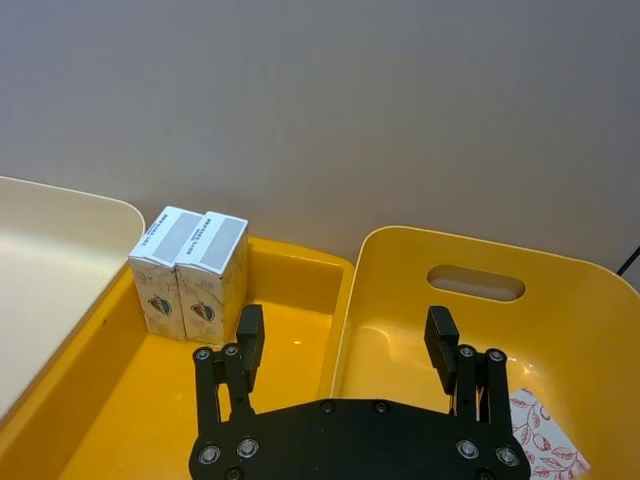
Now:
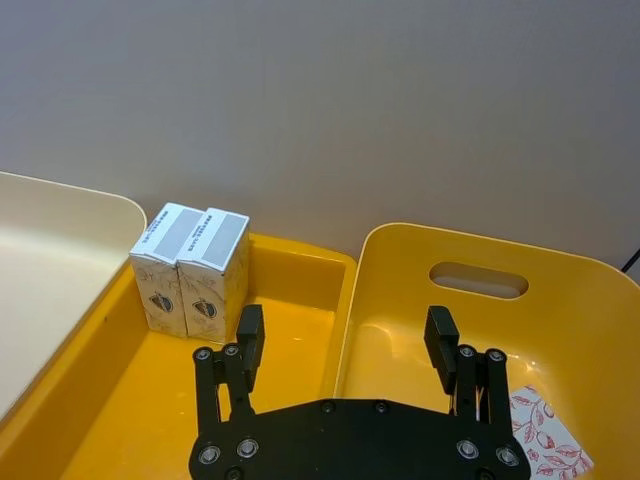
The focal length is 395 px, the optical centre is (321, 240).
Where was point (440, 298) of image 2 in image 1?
[439, 299]
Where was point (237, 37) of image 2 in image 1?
[235, 42]
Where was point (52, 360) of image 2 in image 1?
[51, 363]
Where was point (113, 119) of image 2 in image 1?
[112, 123]
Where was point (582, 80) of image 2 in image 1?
[576, 86]
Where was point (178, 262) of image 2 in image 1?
[177, 265]
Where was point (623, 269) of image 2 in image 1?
[619, 272]
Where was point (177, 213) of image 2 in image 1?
[176, 216]
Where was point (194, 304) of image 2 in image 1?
[192, 307]
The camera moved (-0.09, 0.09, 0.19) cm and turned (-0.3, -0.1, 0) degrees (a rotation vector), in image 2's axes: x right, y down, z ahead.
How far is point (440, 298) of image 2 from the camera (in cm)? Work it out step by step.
Match in image 1: (439, 299)
Lens distortion: small
Without the rotation = (439, 299) rotated by (0.3, 0.1, 0) degrees = (440, 297)
Shift in y = 297 - 298 = -1 px, too small to triangulate
Depth ≈ 34.2 cm
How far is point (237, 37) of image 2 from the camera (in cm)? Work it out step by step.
Match in image 1: (235, 42)
Lens distortion: small
Without the rotation = (235, 42) rotated by (0.3, 0.1, 0) degrees = (235, 39)
Shift in x = 235 - 237 = -2 px, too small to triangulate
Depth ≈ 24.3 cm
